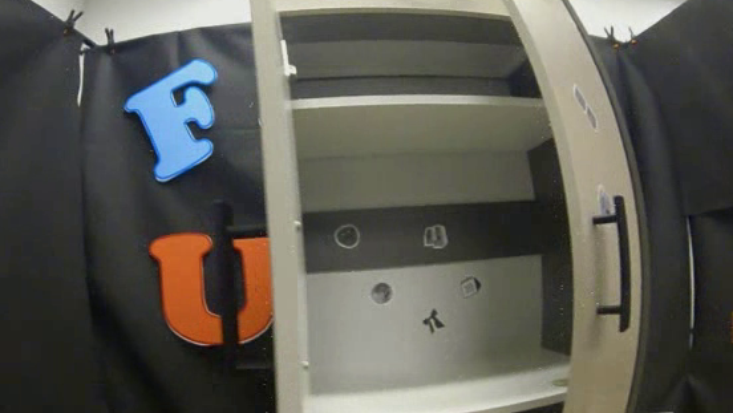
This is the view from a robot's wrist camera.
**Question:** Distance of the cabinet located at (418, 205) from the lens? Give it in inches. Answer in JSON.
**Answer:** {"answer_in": 29.9}

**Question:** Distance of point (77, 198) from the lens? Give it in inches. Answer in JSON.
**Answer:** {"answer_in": 34.1}

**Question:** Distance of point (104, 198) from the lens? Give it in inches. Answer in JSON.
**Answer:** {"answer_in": 36.3}

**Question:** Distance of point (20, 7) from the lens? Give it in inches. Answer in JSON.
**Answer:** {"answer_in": 25.9}

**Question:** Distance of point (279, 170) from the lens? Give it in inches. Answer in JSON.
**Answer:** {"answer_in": 9.2}

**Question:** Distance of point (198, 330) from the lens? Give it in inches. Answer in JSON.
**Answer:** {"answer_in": 36.3}

